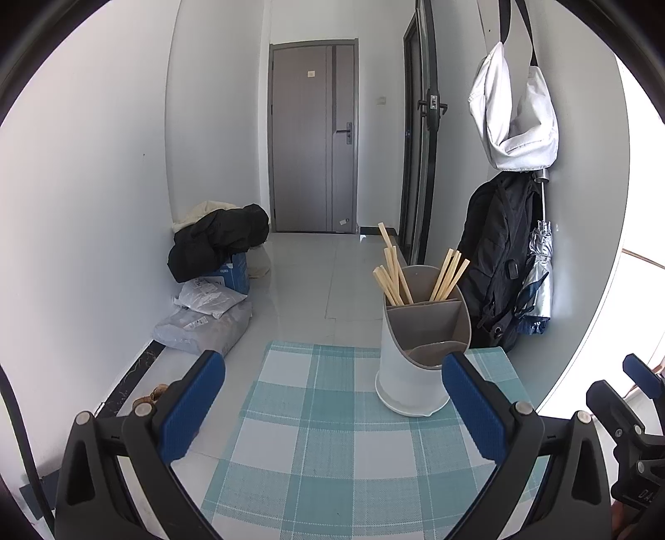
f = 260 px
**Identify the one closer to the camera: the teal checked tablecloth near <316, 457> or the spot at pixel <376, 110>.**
teal checked tablecloth near <316, 457>

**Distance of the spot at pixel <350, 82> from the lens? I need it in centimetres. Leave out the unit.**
183

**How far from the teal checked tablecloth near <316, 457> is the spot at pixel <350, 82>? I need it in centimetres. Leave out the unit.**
261

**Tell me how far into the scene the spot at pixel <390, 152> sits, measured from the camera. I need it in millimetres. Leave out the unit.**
2125

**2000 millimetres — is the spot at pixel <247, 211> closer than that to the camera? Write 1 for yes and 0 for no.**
1

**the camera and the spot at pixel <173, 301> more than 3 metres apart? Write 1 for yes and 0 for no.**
0

